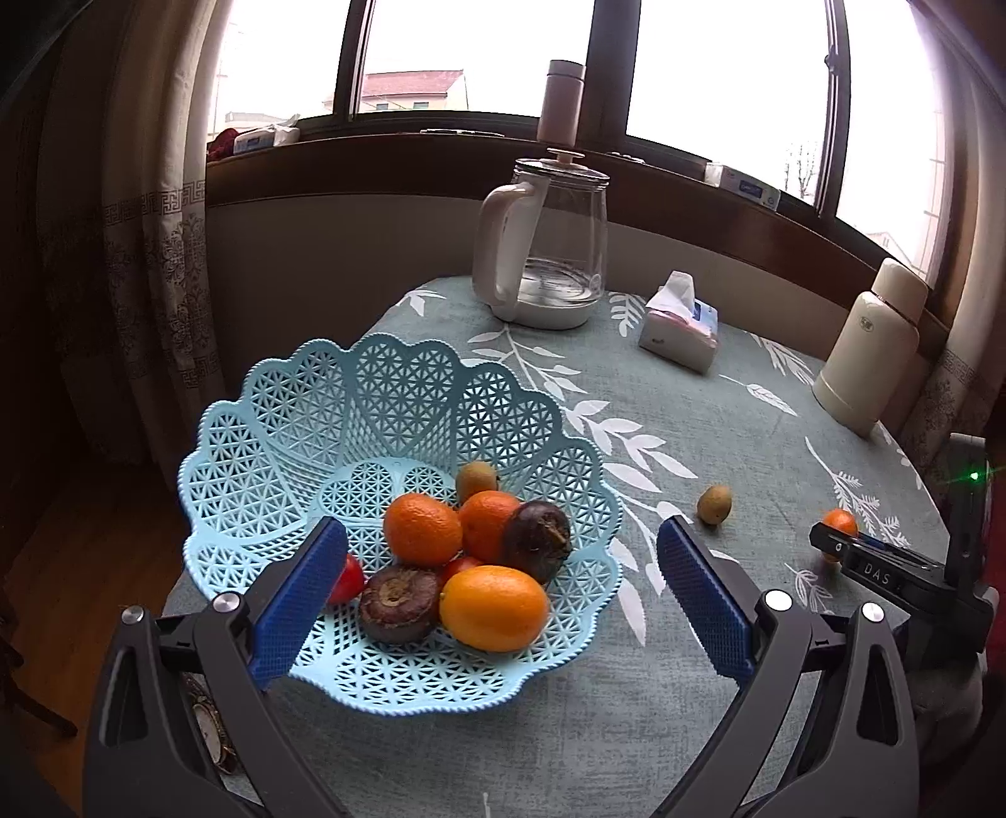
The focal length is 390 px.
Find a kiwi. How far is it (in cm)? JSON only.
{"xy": [476, 480], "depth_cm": 21.5}
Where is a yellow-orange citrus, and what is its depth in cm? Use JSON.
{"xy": [494, 608], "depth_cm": 13.5}
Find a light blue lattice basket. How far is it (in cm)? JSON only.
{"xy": [403, 372], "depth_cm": 25.1}
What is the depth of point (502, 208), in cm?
33.2
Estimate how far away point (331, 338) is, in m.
0.760
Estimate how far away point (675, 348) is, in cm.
41.6
